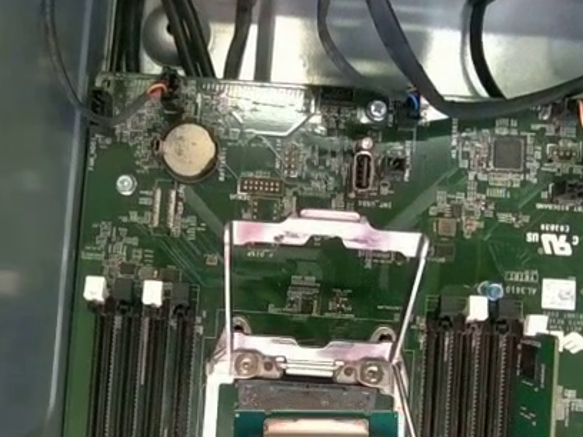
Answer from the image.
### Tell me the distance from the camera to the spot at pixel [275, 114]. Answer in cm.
22 cm

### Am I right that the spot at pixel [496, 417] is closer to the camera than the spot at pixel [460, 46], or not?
yes

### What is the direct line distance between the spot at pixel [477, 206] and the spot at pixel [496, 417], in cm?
8 cm

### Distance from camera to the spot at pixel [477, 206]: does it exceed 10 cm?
yes

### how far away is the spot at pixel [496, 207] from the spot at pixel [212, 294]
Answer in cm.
11 cm

